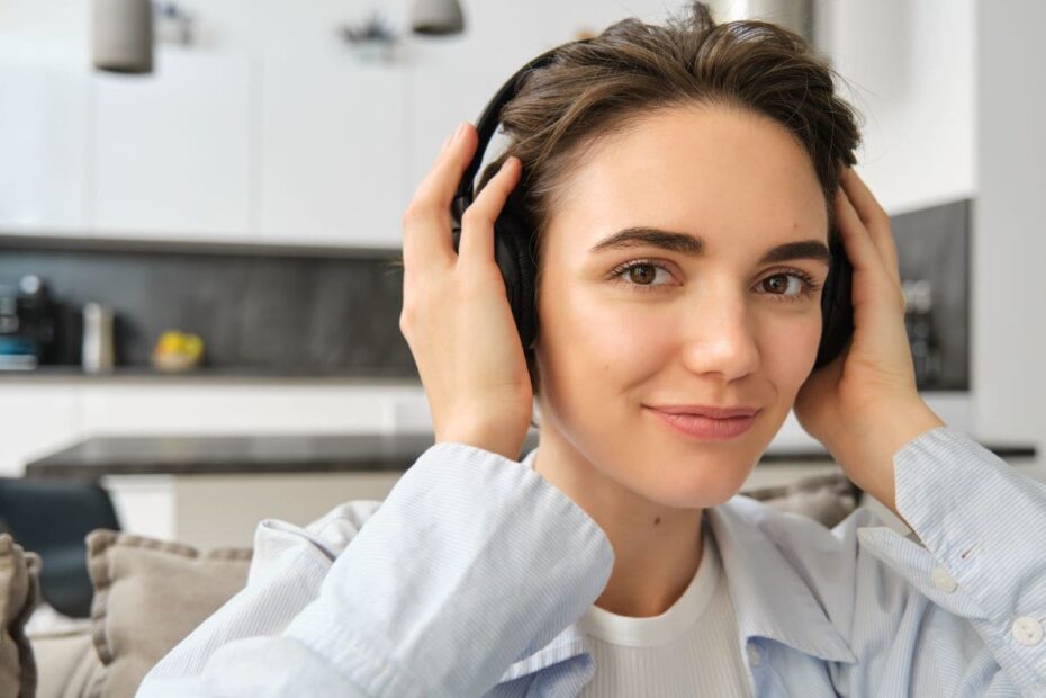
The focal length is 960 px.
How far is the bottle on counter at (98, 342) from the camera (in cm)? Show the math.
Endpoints: (97, 302), (97, 373)
True size ~ 35.7 cm
Size in pixels = 373 - 302 = 71 px
Depth = focal length * true size / size in pixels = 960 * 35.7 / 71 = 482.7 cm
